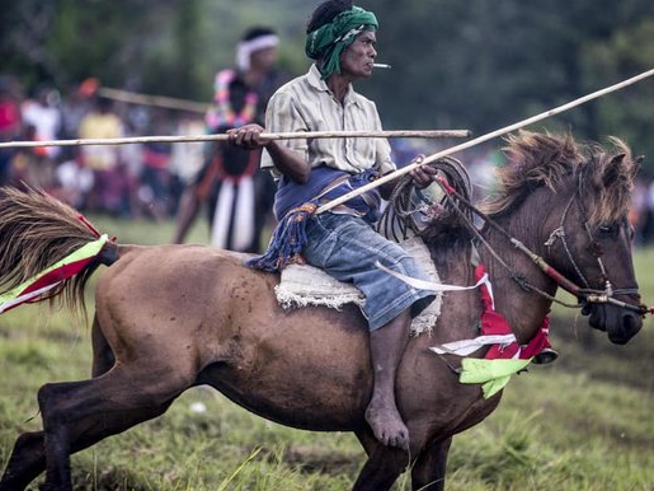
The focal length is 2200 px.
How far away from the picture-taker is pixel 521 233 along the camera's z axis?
12.0 metres

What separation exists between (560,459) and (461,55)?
5741 centimetres

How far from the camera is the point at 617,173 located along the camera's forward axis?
11618mm

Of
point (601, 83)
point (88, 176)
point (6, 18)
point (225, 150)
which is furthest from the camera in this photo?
point (601, 83)

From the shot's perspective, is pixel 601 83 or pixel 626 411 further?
pixel 601 83

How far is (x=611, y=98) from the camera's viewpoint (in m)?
61.3

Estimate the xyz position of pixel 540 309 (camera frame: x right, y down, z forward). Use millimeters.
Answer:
(1144, 344, 11800)

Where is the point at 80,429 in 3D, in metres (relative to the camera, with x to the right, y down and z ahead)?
(-1.24, 0.92, 11.02)

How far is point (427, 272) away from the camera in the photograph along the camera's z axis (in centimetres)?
1162

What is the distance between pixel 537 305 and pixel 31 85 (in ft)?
130

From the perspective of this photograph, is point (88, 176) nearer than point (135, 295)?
No

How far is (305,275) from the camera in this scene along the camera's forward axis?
11517mm

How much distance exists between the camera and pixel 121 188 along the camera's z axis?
4209 cm

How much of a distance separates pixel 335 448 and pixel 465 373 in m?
5.06

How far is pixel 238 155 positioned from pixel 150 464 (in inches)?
282

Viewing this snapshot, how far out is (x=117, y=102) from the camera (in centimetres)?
4430

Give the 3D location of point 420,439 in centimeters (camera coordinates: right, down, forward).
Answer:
(47, 97, 1106)

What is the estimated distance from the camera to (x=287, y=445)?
15.8 meters

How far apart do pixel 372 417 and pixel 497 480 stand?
458cm

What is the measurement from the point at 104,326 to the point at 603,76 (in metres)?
53.3

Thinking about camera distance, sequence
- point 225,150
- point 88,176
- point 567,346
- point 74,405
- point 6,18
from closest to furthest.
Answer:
point 74,405
point 225,150
point 567,346
point 88,176
point 6,18

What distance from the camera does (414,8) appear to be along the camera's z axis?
73529 millimetres

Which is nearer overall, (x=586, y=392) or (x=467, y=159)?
(x=586, y=392)
